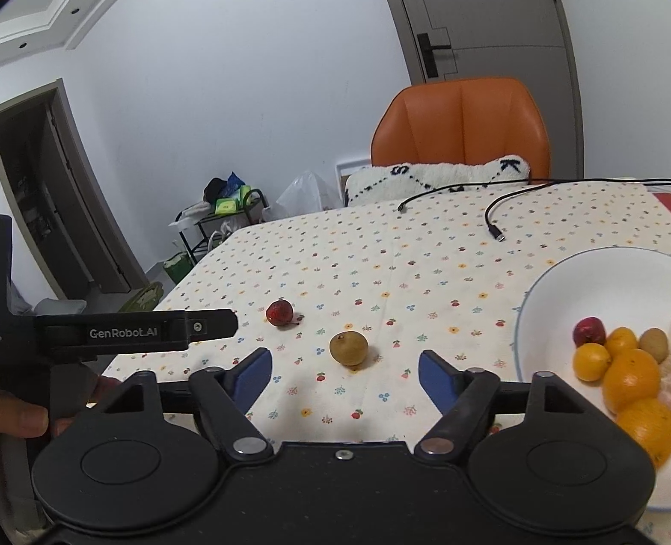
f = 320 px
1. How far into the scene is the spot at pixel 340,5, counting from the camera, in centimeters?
119
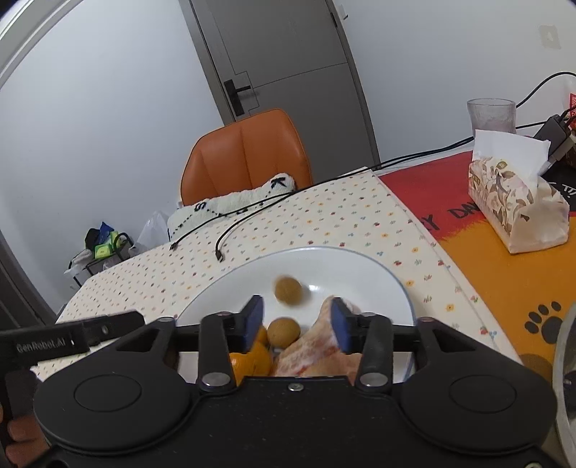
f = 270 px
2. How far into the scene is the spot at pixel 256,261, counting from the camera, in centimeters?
28
